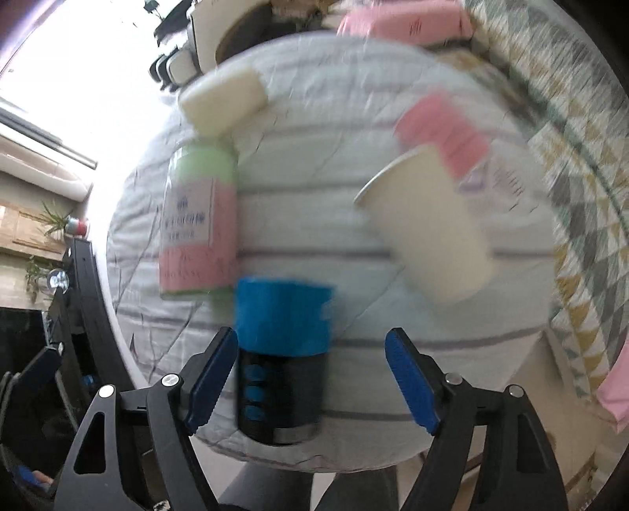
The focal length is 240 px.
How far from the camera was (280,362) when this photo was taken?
132 mm

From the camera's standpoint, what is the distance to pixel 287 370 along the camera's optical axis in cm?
13.3

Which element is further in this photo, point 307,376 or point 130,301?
point 130,301

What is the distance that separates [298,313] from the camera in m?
0.135

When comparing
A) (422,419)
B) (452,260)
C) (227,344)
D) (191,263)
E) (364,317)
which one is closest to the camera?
(422,419)

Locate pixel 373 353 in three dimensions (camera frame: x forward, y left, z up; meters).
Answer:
(0.175, -0.049, -0.065)

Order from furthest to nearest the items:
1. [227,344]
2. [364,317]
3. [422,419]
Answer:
[364,317], [227,344], [422,419]

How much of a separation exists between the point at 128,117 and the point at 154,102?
419 millimetres

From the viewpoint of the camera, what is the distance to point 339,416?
6.77 inches

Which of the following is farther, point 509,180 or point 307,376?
point 509,180

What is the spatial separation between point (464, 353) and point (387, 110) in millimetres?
239

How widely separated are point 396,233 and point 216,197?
0.133 meters

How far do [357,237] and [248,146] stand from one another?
15.2 cm

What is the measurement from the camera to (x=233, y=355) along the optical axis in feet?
0.370

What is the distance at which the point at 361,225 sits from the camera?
191 mm

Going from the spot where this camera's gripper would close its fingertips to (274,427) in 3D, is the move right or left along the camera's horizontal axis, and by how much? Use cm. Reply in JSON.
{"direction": "left", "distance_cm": 2.3}

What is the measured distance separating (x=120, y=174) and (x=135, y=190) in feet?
5.975

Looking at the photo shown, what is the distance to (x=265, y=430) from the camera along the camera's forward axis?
0.126 metres

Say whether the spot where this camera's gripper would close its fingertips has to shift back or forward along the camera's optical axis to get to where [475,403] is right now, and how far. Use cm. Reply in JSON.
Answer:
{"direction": "back", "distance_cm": 7.1}

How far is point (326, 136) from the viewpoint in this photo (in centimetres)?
21.1

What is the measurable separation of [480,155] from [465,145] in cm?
1.5

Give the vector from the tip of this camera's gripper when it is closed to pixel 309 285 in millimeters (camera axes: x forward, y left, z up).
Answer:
(10, 1, 27)

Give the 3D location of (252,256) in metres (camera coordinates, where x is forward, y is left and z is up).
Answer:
(0.209, 0.050, 0.011)

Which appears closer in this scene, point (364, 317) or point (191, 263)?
point (191, 263)

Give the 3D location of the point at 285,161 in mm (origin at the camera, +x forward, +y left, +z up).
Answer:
(217, 23, 104)

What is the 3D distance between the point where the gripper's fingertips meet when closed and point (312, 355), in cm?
1.9

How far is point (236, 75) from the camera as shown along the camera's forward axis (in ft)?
0.622
